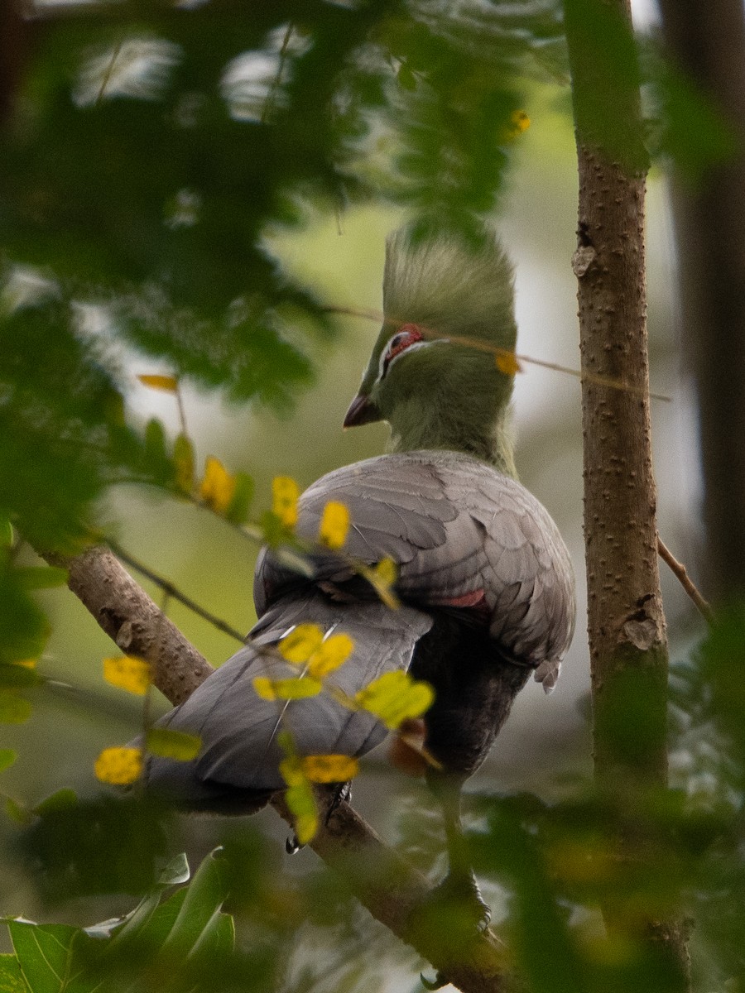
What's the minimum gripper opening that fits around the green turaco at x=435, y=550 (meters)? Roughly 0.13 meters
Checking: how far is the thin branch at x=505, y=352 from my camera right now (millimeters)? Roughly 614 millimeters
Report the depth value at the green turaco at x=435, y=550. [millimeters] Roughly 762 millimeters
